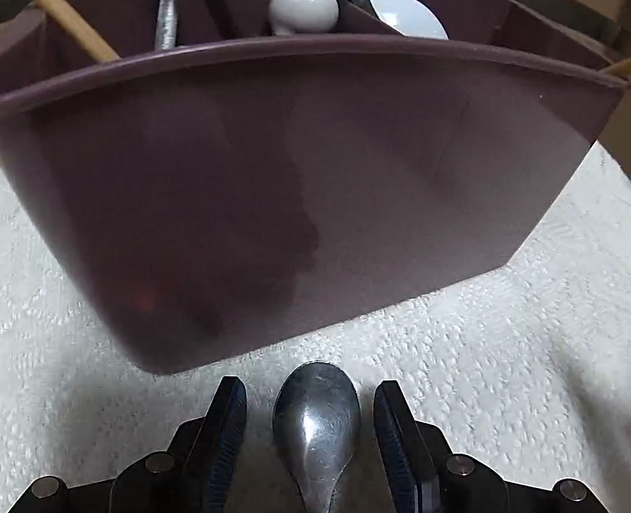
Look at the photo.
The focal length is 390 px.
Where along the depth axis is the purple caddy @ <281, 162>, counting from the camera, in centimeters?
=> 7.2 cm
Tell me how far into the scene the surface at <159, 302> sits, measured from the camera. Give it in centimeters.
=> 9.1 cm
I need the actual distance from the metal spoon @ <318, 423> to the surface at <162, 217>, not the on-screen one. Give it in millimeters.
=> 74 mm
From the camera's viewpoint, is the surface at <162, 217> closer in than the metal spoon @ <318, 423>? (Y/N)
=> Y
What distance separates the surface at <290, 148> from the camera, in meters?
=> 0.070 m
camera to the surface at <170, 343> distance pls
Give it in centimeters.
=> 11.0 cm
